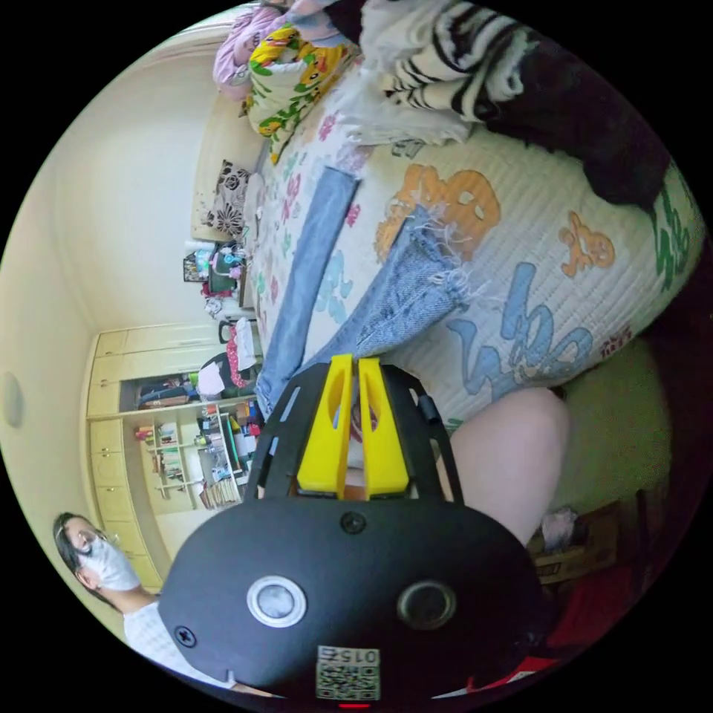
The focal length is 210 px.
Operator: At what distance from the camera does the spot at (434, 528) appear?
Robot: approximately 43 mm
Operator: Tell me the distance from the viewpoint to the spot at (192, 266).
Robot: approximately 2155 mm
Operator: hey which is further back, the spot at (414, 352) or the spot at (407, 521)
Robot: the spot at (414, 352)
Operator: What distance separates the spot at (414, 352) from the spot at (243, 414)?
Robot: approximately 3262 mm
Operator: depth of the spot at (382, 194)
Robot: approximately 315 mm
